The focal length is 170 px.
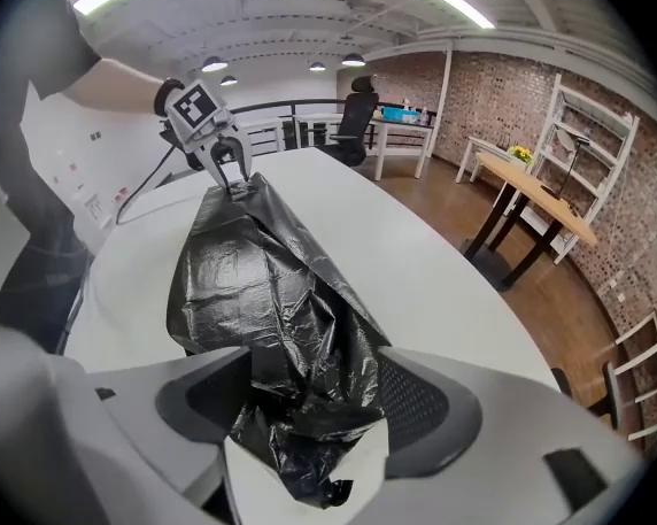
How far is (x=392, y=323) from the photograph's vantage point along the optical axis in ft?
0.455

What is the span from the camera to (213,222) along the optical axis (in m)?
0.219

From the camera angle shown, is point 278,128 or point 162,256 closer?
point 162,256

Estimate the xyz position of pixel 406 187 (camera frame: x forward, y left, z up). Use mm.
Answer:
(2081, -1027, 974)

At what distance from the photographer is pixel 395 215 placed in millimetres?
250

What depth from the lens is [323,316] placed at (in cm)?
14.0

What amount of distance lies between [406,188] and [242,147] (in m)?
2.258

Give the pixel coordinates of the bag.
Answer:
(256, 275)

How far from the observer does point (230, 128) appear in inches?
9.36

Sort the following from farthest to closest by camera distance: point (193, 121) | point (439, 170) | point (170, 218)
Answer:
point (439, 170)
point (170, 218)
point (193, 121)

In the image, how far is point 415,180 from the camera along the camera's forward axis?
225.0cm

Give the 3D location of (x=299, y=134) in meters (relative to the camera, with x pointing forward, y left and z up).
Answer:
(2.260, 0.422, 1.956)

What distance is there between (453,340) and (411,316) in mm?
43

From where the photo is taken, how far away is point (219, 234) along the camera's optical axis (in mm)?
200

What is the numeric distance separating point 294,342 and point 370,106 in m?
1.802

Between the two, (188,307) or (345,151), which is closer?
(188,307)

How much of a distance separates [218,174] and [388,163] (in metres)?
3.130

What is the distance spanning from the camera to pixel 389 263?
0.184 metres
